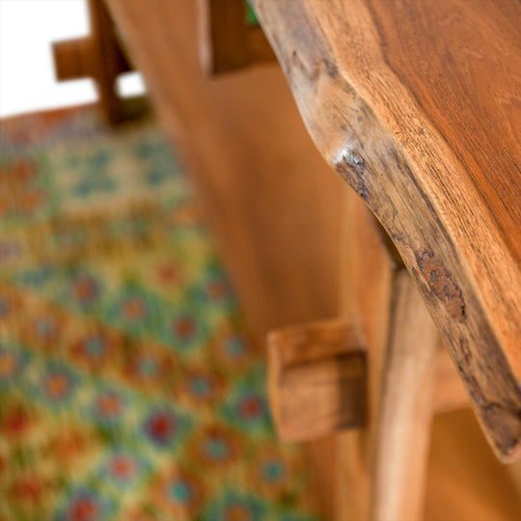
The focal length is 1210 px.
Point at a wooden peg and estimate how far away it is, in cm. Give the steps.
Location: (316, 379)
Opposite edges: (311, 439), (321, 321)
Span in the image = sqrt((321 - 311)^2 + (439 - 321)^2) = 118 px
Physical span ≈ 7.5 cm
Depth = focal length * physical span / span in the image = 1210 * 7.5 / 118 = 76.9 cm
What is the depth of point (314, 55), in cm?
57.4
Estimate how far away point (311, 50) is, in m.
0.578
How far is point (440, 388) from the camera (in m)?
0.744
